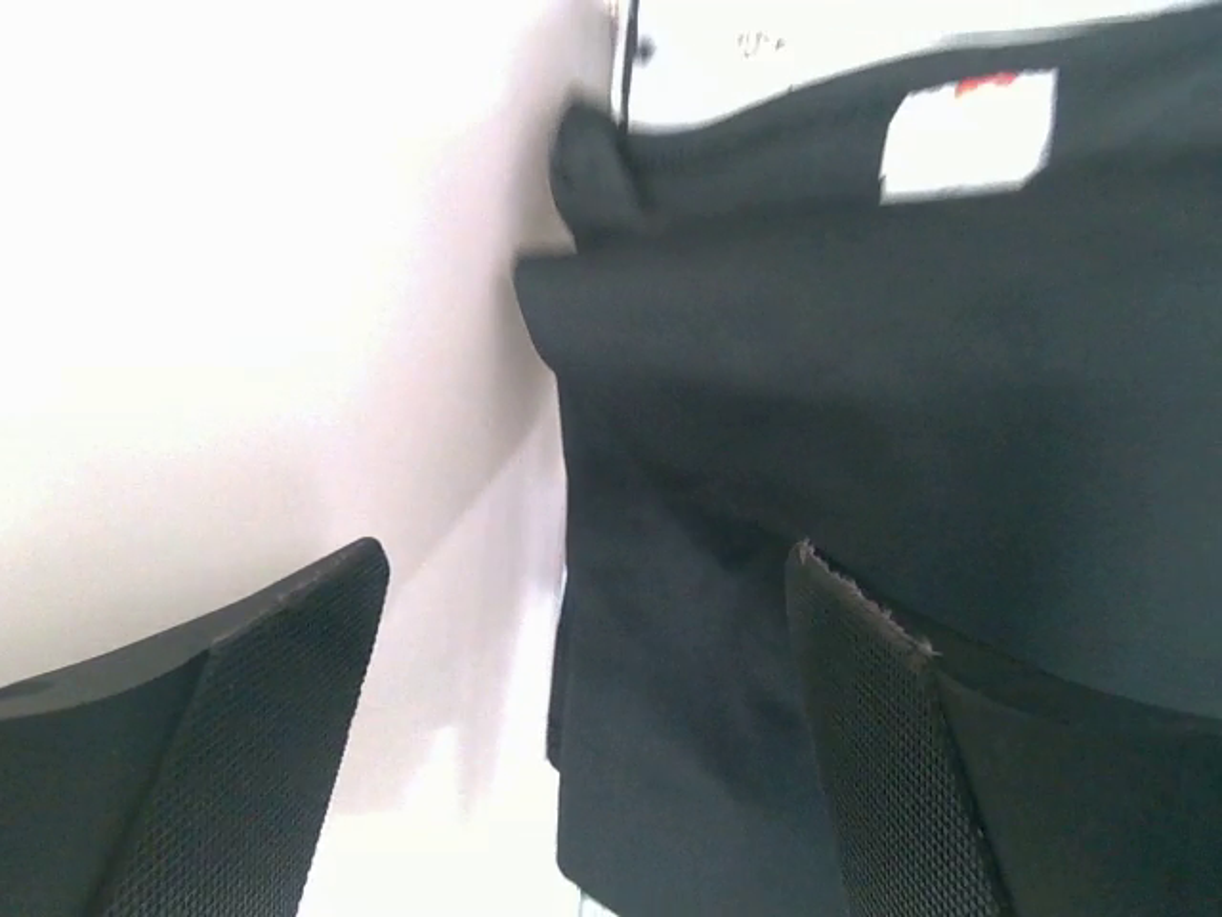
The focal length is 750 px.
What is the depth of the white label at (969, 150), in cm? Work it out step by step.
Physical size ~ 2.4 cm
Edge pixels: (962, 81), (974, 191)
Size in the image = sqrt((974 - 962)**2 + (191 - 81)**2) = 111 px
Distance from the camera = focal length * physical size / size in the image = 750 * 2.4 / 111 = 16.2 cm
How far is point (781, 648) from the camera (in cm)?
18.2
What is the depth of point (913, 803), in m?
0.08
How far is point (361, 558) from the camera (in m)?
0.14
